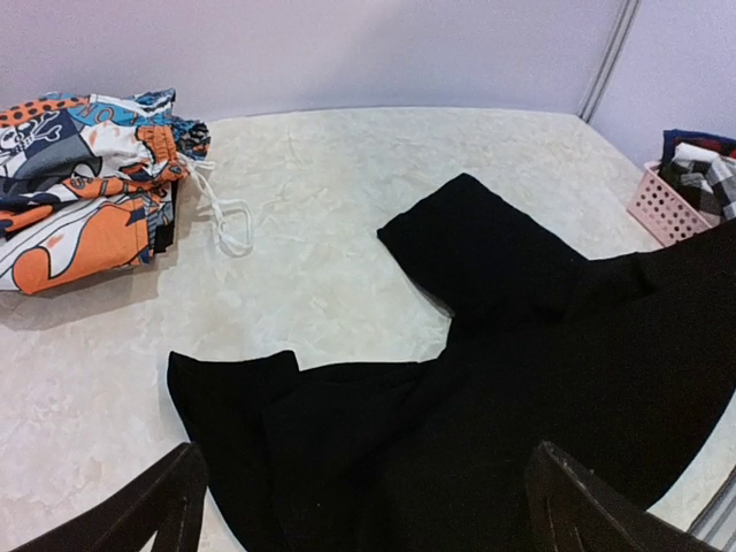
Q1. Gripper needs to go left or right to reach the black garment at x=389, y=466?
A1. Right, judging by the image.

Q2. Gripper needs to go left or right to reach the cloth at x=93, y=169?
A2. Left, judging by the image.

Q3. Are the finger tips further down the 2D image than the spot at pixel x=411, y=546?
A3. No.

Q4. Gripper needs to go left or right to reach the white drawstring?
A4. Left, judging by the image.

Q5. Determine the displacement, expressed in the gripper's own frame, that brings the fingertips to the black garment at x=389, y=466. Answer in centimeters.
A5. The gripper should go 1.5 cm right, 12.5 cm down and 9.5 cm forward.

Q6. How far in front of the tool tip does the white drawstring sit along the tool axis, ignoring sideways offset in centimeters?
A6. Still 28.2 cm.

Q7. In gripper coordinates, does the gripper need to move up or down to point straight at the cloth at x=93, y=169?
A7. To aim directly at the cloth at x=93, y=169, the end effector must shift, in its own frame, up.

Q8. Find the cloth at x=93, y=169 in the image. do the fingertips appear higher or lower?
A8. In the image, the fingertips appear lower than the cloth at x=93, y=169.

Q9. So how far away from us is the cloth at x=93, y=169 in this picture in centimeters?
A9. About 28.9 cm.

